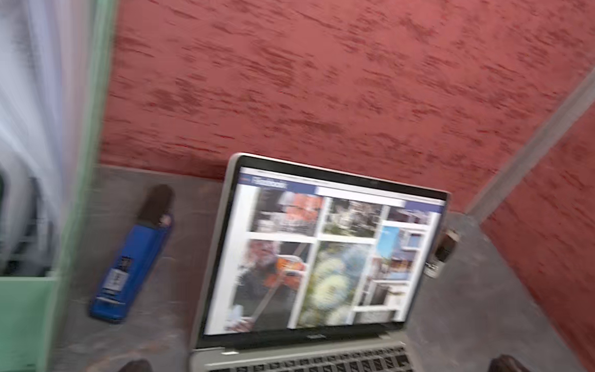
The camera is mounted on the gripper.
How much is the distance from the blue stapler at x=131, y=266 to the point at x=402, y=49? 18.7 inches
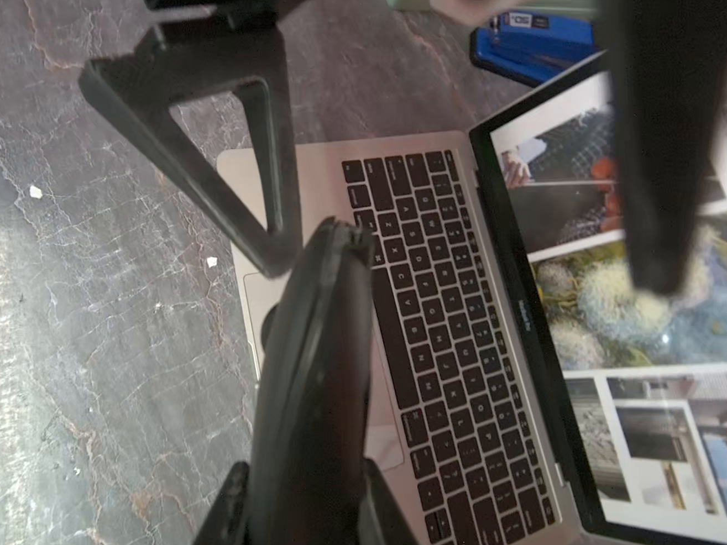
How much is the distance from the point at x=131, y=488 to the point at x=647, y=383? 12.9 inches
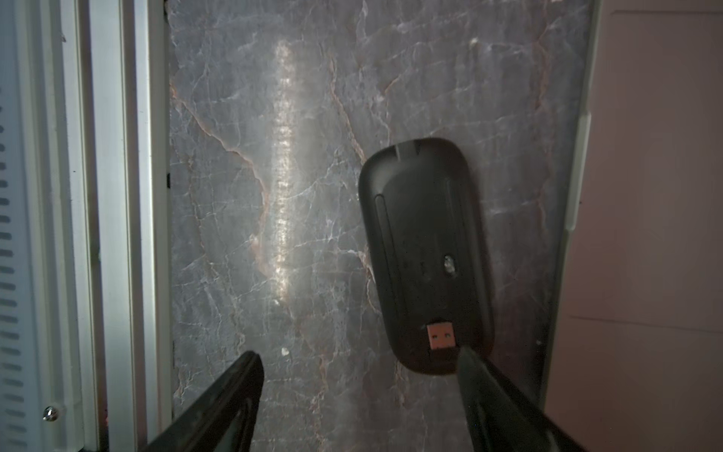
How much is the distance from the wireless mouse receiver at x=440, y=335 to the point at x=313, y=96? 5.4 inches
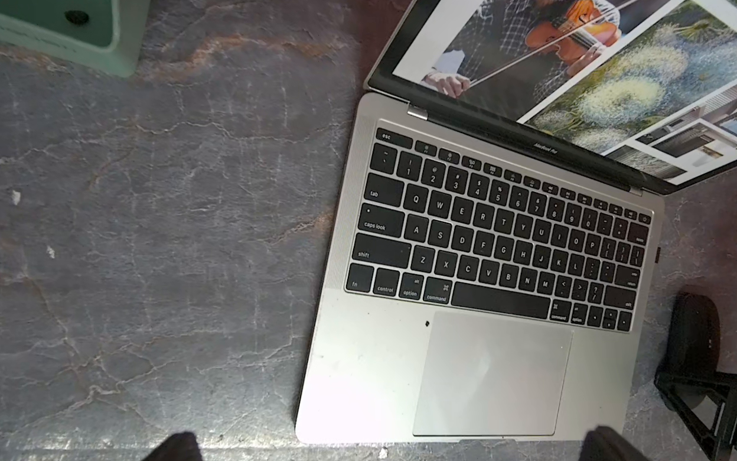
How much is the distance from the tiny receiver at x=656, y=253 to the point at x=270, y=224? 13.7 inches
